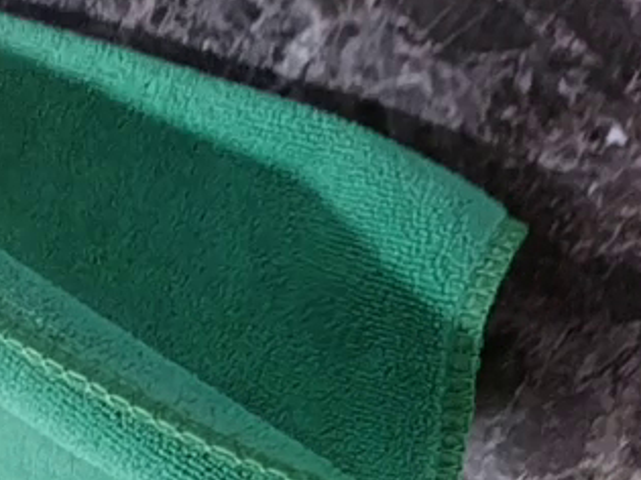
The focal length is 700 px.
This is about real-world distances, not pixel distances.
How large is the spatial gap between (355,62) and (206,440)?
83 millimetres

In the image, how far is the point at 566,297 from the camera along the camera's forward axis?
0.14 meters

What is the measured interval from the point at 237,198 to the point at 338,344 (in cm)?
3.8

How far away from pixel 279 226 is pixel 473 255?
0.04 metres

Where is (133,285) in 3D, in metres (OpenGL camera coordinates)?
(-0.043, -0.011, -0.157)

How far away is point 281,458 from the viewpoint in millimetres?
116

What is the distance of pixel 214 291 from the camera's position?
152 mm

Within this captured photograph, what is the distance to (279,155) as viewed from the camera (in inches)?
5.81

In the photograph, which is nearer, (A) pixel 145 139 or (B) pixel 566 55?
(B) pixel 566 55

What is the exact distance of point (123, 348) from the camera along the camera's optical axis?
126 millimetres

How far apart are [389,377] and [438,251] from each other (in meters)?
0.03

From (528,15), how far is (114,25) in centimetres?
9.8

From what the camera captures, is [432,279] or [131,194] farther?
[131,194]

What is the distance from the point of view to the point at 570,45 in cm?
13.5

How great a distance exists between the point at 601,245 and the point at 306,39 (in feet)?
0.26

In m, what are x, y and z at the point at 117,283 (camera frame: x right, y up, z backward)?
(-0.047, -0.010, -0.158)

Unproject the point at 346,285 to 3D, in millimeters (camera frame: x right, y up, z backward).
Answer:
(5, -9, -143)

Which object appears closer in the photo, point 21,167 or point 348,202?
point 348,202

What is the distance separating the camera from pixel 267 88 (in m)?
0.15

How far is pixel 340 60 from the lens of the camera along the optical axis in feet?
0.48

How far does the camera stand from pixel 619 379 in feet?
0.46
